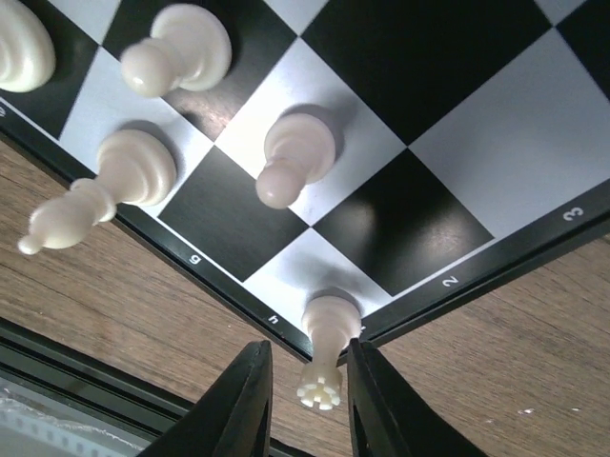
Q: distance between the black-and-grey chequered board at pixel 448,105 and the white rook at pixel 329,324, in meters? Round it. The 3D distance between the black-and-grey chequered board at pixel 448,105 and the white rook at pixel 329,324 comes to 0.06 meters.
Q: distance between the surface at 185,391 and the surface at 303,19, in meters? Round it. The 3D distance between the surface at 185,391 and the surface at 303,19 comes to 0.18 meters.
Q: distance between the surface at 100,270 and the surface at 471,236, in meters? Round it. The 3D distance between the surface at 100,270 and the surface at 471,236 comes to 0.14 meters.
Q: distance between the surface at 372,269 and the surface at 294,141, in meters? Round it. The 3D distance between the surface at 372,269 and the surface at 294,141 comes to 0.04 meters.
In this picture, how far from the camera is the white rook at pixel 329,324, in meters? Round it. Along the camera's viewing axis, the white rook at pixel 329,324 is 0.10 meters out.
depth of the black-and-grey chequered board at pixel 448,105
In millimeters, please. The camera is separated from the black-and-grey chequered board at pixel 448,105 by 73 millimeters.
